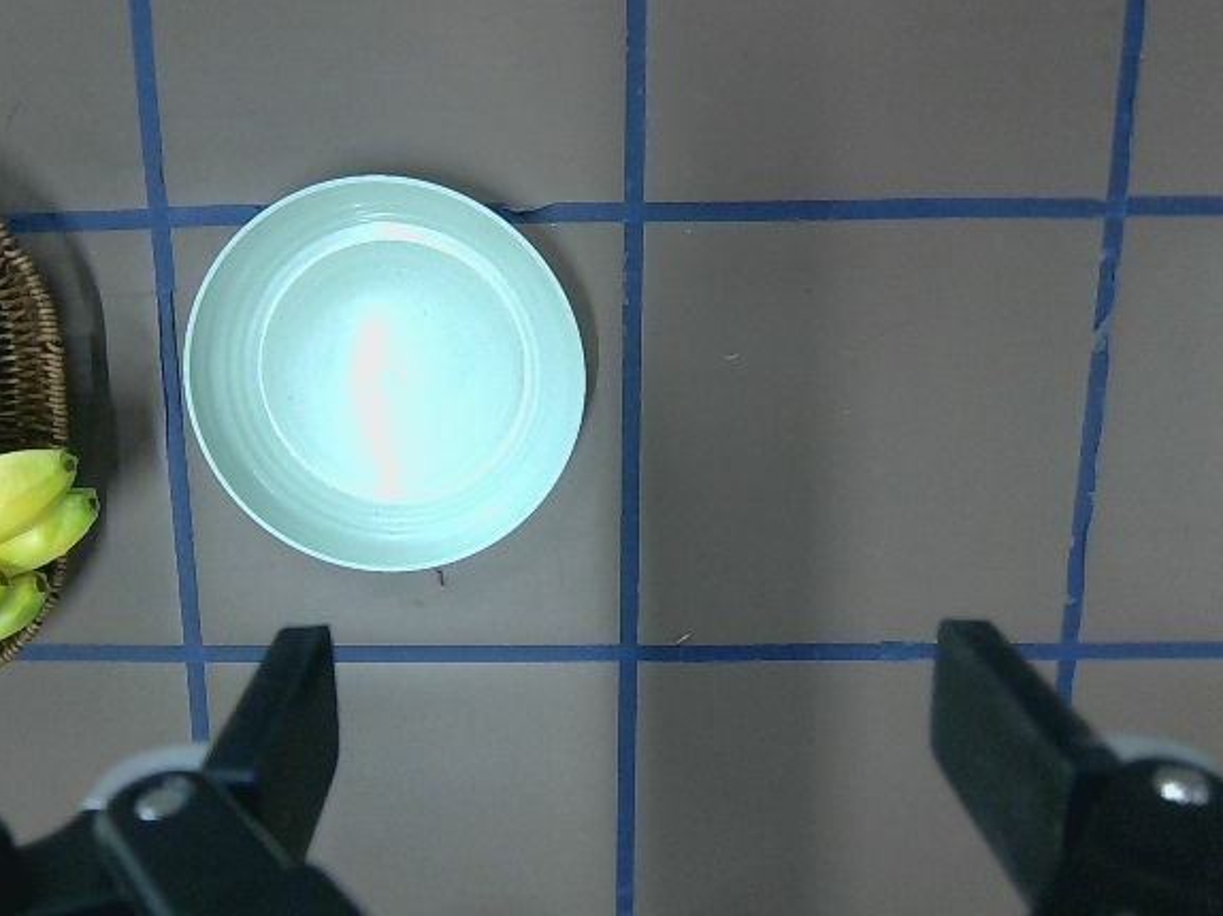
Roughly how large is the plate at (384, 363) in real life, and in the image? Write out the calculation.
Actual size: about 19.7 cm
Edges: (202, 283), (563, 463)
Apparent size = sqrt((563 - 202)^2 + (463 - 283)^2) = 403 px
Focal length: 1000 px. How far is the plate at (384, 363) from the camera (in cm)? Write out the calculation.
Distance from the camera = focal length * actual size / apparent size = 1000 * 19.7 / 403 = 48.9 cm
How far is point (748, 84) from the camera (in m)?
0.483
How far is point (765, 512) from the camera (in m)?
0.527
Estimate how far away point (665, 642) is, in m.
0.542
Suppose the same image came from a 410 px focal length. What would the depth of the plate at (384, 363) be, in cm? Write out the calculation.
Distance from the camera = focal length * actual size / apparent size = 410 * 19.7 / 403 = 20.0 cm
